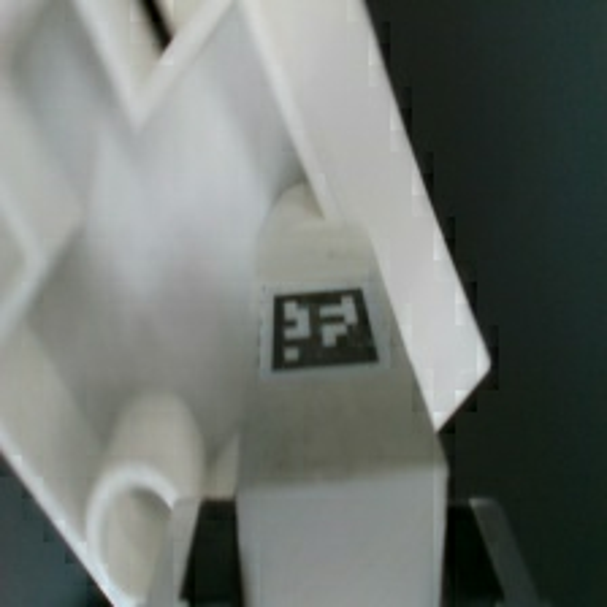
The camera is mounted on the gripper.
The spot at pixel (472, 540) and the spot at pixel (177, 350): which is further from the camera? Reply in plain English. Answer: The spot at pixel (177, 350) lies farther out.
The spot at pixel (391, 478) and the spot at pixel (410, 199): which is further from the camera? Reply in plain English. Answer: The spot at pixel (410, 199) lies farther out.
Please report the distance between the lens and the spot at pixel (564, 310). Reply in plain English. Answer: Approximately 0.160m.
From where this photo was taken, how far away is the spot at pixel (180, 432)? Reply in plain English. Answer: The spot at pixel (180, 432) sits about 0.148m away.
